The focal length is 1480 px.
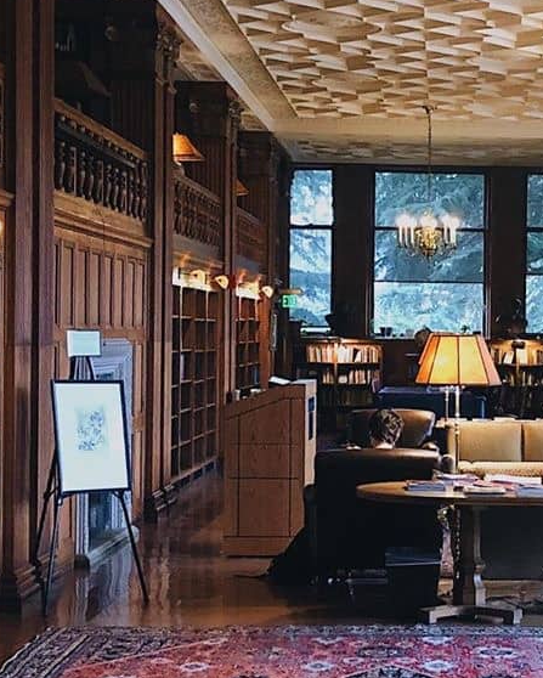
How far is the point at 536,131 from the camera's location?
65.6 ft

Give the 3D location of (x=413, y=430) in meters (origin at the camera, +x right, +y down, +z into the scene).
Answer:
(1.06, 0.68, 11.10)

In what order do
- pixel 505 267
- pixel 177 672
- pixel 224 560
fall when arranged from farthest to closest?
pixel 505 267, pixel 224 560, pixel 177 672

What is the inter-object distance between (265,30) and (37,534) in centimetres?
629

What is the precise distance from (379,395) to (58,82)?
7.71 metres

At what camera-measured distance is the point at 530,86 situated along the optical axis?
1667 centimetres

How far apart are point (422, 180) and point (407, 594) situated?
54.7 feet

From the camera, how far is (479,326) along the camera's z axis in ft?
79.9

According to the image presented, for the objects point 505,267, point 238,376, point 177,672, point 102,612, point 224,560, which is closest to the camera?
point 177,672

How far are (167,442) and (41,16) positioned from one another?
5452 mm

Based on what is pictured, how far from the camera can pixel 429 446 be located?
11.0 metres

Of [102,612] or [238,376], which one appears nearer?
[102,612]

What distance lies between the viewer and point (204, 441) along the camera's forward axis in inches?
664

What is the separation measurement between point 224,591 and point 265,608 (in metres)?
0.59

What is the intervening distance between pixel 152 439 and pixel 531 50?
17.6ft

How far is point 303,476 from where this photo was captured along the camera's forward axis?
10.4 meters

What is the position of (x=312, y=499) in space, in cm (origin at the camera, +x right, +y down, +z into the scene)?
(26, 98, 925)

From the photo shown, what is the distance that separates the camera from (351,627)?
8.08 meters

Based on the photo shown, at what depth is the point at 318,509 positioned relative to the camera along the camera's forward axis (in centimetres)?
921

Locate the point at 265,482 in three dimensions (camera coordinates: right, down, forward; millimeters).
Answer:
(-37, 985, 10424)

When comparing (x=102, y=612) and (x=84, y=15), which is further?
(x=84, y=15)

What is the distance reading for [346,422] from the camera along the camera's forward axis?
22.4 meters

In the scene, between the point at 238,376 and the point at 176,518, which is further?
the point at 238,376
